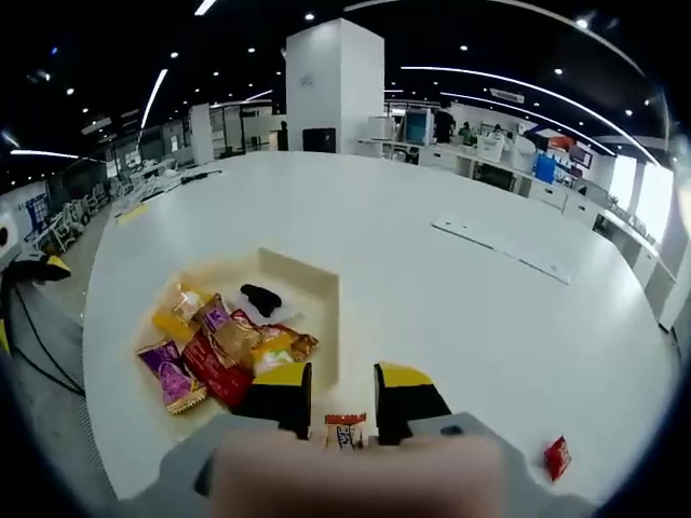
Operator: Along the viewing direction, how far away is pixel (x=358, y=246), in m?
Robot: 0.326 m
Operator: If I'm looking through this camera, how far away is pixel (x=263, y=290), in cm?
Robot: 21.3 cm
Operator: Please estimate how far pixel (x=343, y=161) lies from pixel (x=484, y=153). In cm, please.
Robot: 158.9 cm
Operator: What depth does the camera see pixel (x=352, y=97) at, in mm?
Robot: 2316 mm
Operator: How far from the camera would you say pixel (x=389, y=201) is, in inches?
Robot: 19.3 in
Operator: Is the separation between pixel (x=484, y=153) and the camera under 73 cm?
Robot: no
